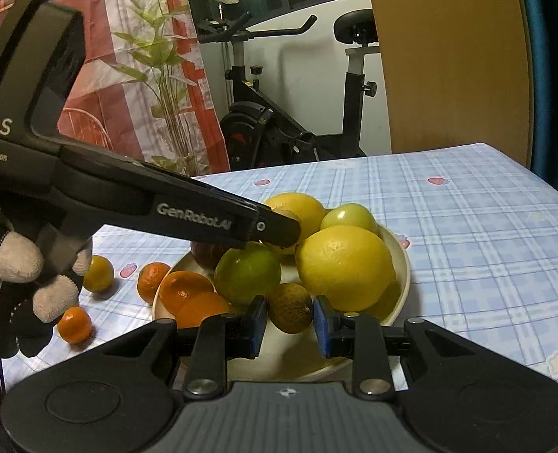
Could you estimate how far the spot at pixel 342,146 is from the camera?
Around 104.9 centimeters.
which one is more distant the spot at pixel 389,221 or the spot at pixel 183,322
The spot at pixel 389,221, by depth.
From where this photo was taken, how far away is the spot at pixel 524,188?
Around 28.0 centimeters.
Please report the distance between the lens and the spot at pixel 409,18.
The camera is 41.9 centimeters from the spot at pixel 409,18.
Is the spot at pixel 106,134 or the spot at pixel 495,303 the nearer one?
Pretty sure it's the spot at pixel 495,303.
